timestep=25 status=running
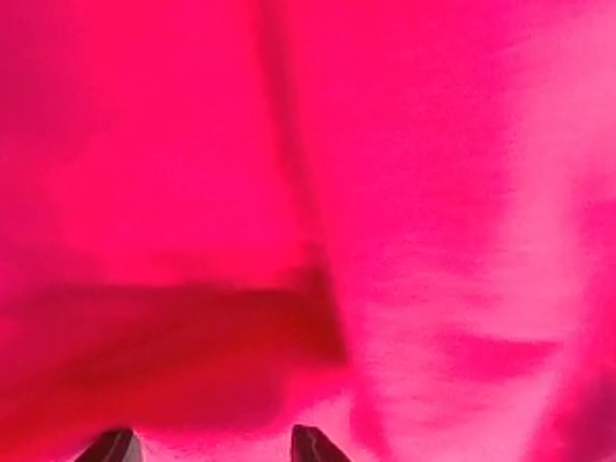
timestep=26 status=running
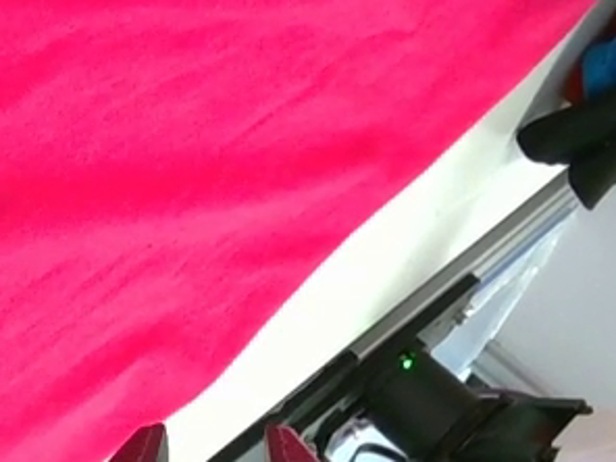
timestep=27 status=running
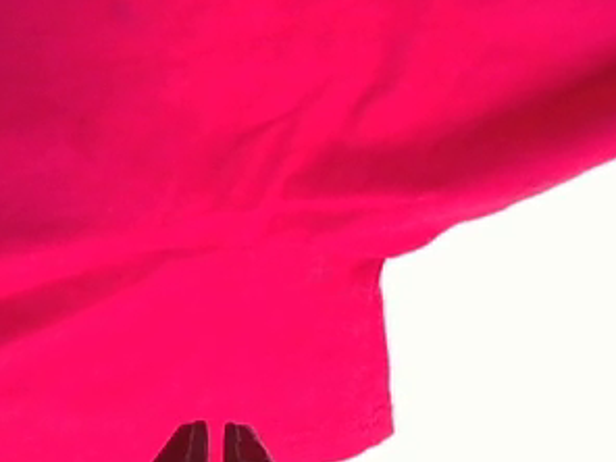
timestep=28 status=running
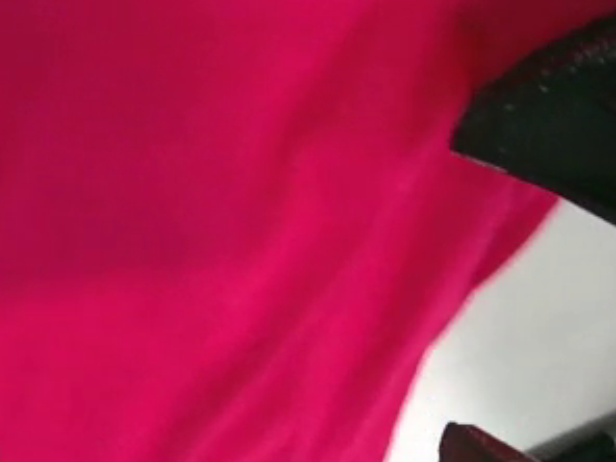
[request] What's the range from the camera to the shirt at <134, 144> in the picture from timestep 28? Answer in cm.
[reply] 19.8 cm
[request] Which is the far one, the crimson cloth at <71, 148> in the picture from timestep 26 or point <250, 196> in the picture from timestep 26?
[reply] Point <250, 196> in the picture from timestep 26
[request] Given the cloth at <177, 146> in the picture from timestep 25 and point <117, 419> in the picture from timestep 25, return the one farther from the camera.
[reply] Point <117, 419> in the picture from timestep 25
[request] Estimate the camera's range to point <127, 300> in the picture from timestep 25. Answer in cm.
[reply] 14.2 cm
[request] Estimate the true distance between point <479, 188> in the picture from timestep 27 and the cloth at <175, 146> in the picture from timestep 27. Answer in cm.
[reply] 8.7 cm
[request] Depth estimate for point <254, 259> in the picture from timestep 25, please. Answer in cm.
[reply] 14.9 cm
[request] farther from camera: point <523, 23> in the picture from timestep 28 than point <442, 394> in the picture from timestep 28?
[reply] No
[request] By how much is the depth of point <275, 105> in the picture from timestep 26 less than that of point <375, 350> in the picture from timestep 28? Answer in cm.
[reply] 6.9 cm
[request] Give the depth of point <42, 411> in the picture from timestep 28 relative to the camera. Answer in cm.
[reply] 23.0 cm
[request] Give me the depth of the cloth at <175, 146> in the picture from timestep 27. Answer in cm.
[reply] 19.3 cm
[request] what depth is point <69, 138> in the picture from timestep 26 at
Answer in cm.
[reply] 16.7 cm
